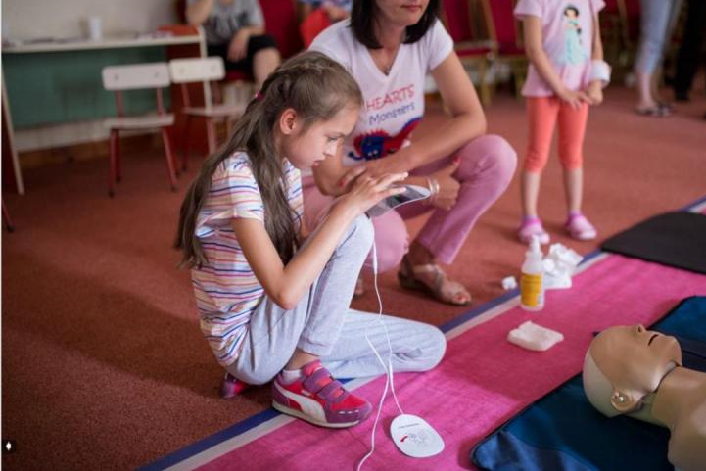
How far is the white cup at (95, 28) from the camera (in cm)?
381.2
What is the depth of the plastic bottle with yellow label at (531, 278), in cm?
196.8
